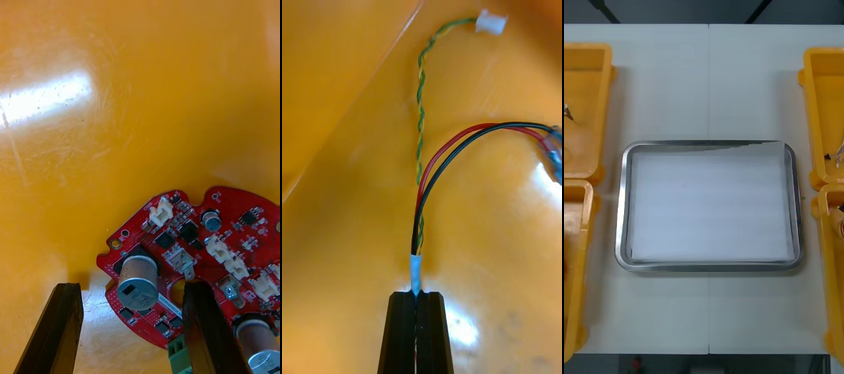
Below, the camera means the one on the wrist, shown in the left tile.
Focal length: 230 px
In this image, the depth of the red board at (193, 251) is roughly 10 centimetres.
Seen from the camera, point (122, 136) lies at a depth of 10 centimetres.
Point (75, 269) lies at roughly 11 centimetres from the camera.
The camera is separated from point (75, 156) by 10 centimetres.
